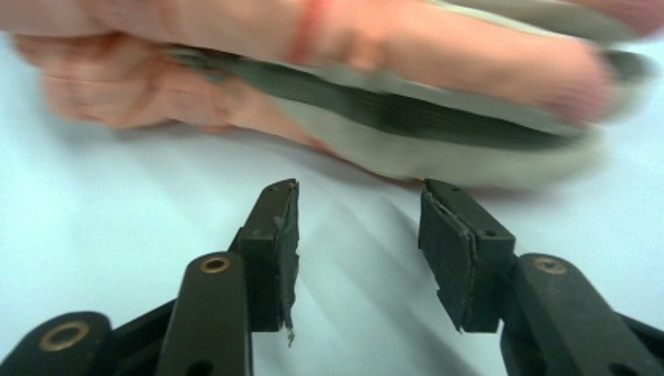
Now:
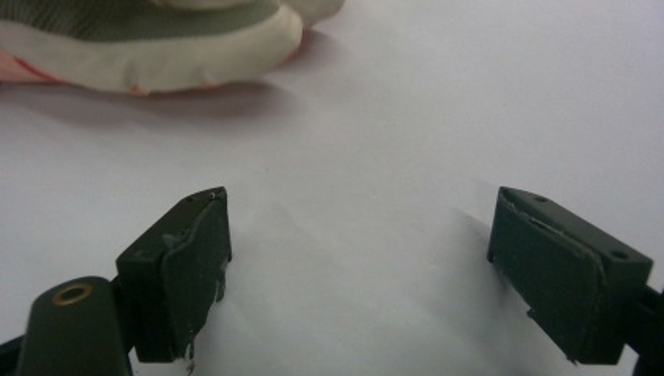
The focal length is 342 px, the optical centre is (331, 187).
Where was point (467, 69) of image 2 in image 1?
out of view
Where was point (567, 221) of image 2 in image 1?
on the gripper
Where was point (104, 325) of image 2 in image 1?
on the gripper
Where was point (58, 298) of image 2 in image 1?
on the gripper
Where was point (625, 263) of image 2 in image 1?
on the gripper
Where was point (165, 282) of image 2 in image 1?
on the gripper
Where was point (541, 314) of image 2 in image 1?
on the gripper
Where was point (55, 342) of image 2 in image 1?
on the gripper
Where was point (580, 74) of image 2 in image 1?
out of view
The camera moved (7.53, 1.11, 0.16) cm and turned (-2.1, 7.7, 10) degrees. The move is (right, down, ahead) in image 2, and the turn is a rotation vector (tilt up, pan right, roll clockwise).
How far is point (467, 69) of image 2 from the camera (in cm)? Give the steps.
Match in image 1: out of view, so can't triangulate
Depth ~ 16.3 cm
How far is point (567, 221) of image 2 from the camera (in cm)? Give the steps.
Match in image 1: it moves with the camera, so can't triangulate
Depth ~ 7.4 cm
